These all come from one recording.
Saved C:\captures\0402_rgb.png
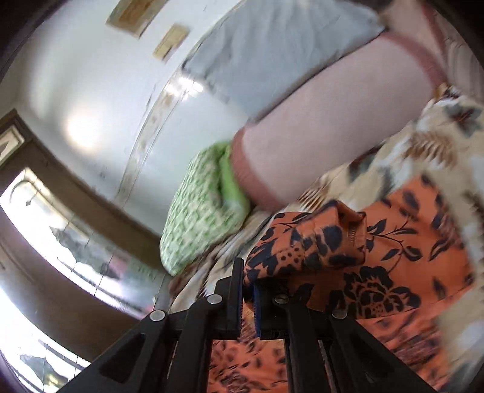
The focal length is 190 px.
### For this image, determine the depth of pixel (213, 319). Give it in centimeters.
About 6.5 cm.

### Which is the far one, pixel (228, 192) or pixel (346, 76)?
Pixel (228, 192) is the more distant one.

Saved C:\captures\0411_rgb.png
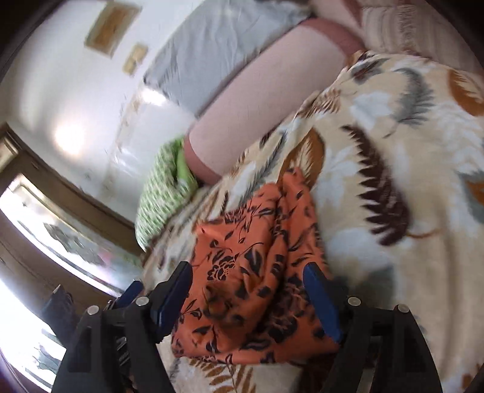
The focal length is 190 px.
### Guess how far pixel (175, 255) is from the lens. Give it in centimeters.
The camera is 58.7 cm from pixel (175, 255).

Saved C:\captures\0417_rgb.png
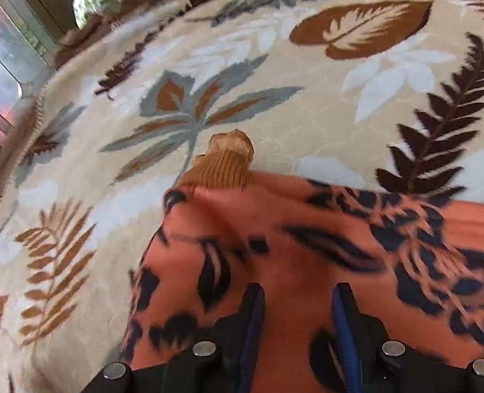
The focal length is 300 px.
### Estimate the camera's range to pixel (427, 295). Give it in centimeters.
It's roughly 10.1 cm from the lens.

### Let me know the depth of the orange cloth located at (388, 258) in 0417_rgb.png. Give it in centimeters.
11.5 cm from the camera.

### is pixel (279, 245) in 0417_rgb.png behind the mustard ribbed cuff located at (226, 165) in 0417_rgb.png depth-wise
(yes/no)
no

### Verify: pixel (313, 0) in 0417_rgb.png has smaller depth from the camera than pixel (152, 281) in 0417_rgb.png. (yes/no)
no

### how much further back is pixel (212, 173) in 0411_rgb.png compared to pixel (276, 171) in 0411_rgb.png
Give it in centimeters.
Something like 31.0 cm.

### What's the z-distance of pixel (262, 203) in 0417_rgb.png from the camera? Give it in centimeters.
It's roughly 13.5 cm from the lens.

